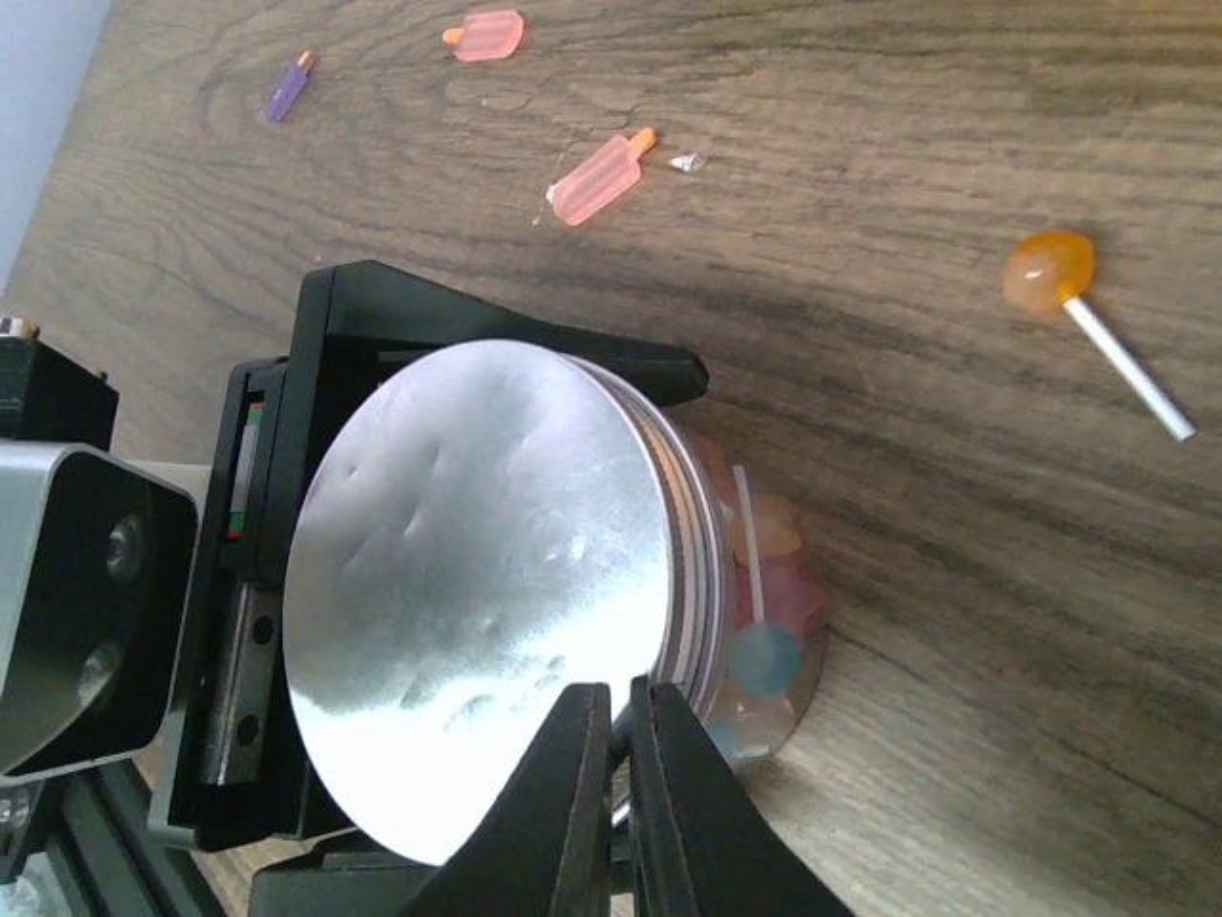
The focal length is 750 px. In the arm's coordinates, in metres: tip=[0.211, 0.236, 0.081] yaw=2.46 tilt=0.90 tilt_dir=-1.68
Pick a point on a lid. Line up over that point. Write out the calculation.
Lid: at (482, 564)
Spot straight below the gripper: (743, 715)
Gap right in the image ≈ -0.024 m
Gap up in the image ≈ 0.023 m
Image right, in the arm's axes = (cos(yaw), sin(yaw)) = (cos(2.46), sin(2.46)) = (-0.777, 0.630)
Image up, in the arm's axes = (-sin(yaw), cos(yaw)) = (-0.630, -0.777)
Move = gap right × image right + gap up × image up = -0.024 × (-0.777, 0.630) + 0.023 × (-0.630, -0.777) = (0.004, -0.033) m
Goal = tip + move = (0.211, 0.236) + (0.004, -0.033) = (0.215, 0.203) m
Length of the move = √(0.004² + (-0.033)²) = 0.033 m
Lined up to begin with (within 0.02 m)? 0.033 ≥ 0.02, so no
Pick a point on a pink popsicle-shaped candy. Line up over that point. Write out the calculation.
Pink popsicle-shaped candy: at (608, 172)
Spot straight below the gripper: (743, 715)
Gap right in the image ≈ -0.046 m
Gap up in the image ≈ 0.142 m
Image right, in the arm's axes = (cos(yaw), sin(yaw)) = (cos(2.46), sin(2.46)) = (-0.777, 0.630)
Image up, in the arm's axes = (-sin(yaw), cos(yaw)) = (-0.630, -0.777)
Move = gap right × image right + gap up × image up = -0.046 × (-0.777, 0.630) + 0.142 × (-0.630, -0.777) = (-0.054, -0.139) m
Goal = tip + move = (0.211, 0.236) + (-0.054, -0.139) = (0.157, 0.097) m
Length of the move = √((-0.054)² + (-0.139)²) = 0.149 m
Lined up to begin with (within 0.02 m)? 0.149 ≥ 0.02, so no
